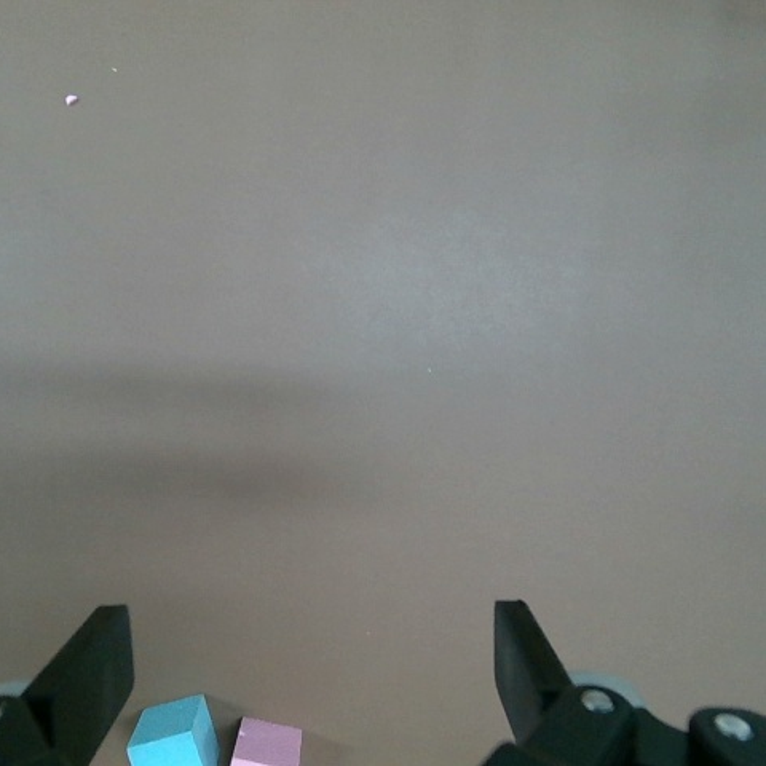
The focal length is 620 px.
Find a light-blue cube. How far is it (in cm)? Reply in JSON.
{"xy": [176, 734], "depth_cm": 53.9}
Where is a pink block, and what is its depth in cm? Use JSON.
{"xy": [267, 742], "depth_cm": 56.9}
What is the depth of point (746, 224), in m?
0.56
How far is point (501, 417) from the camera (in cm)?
56.9
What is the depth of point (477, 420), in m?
0.57
